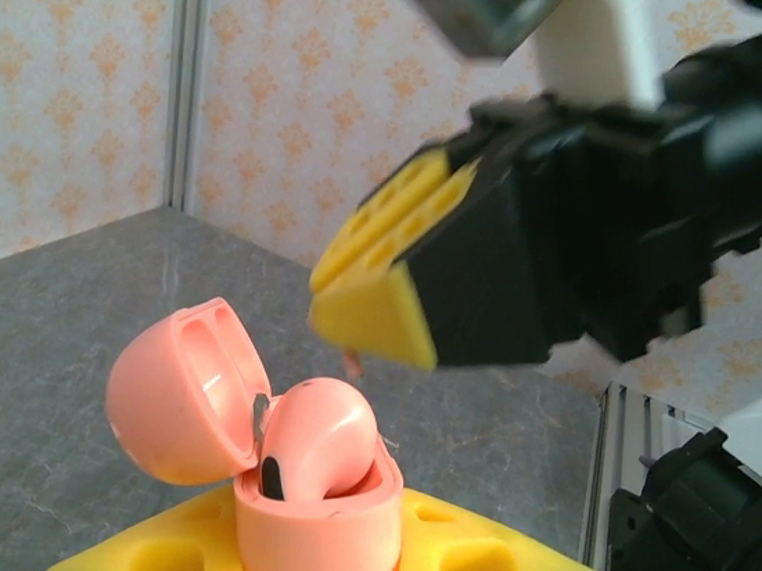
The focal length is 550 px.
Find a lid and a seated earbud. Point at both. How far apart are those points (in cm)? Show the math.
Lid: at (186, 381), depth ~ 5.8 cm
Seated earbud: at (322, 430), depth ~ 6.7 cm
Offset across the image ~ 1.6 cm
Depth offset = 6.7 - 5.8 = 0.9 cm
Distance = sqrt(offset across the image**2 + depth offset**2) = sqrt(1.6**2 + 0.9**2) = 1.8 cm
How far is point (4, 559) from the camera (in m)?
0.363
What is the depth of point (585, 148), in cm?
13.9
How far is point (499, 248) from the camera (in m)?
0.142
